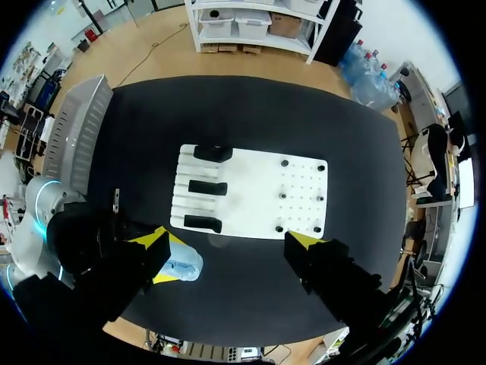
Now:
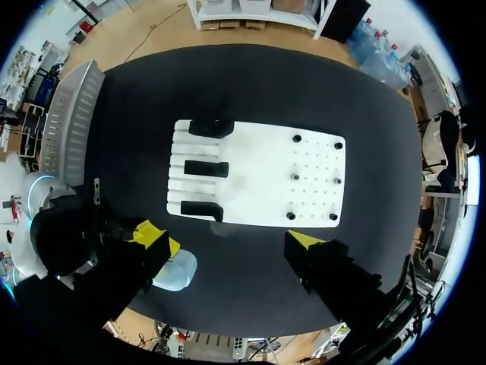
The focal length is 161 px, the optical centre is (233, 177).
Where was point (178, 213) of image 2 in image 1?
[181, 226]
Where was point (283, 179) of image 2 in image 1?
[272, 197]
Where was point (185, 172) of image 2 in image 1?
[189, 190]
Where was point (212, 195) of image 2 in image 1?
[211, 211]
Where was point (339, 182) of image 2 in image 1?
[322, 199]
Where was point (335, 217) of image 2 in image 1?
[319, 229]
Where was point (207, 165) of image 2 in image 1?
[208, 185]
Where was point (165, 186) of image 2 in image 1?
[169, 202]
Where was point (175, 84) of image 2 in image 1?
[181, 110]
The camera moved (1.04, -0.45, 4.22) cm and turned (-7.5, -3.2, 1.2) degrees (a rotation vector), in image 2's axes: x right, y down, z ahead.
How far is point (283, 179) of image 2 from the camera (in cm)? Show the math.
In image 1: (272, 197)
Lens distortion: small
Corrected for the turn = (272, 197) rotated by (7.5, 3.2, -1.2) degrees = (282, 175)
Parallax in y = 175 - 179 = -4 px, too small to triangulate
Estimated depth ~ 23.7 cm
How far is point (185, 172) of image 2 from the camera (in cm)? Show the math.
In image 1: (189, 190)
Lens distortion: small
Corrected for the turn = (189, 190) rotated by (7.5, 3.2, -1.2) degrees = (199, 170)
Parallax in x = 199 - 185 = 14 px
Pixels from centre = 199 - 233 = -34 px
Depth = (focal length * move right - pixels from centre * move ahead) / parallax = (161 * 1.04 - (-34) * 4.22) / 14 = (167.44 - (-143.48)) / 14 = 310.92 / 14 = 22.2 cm
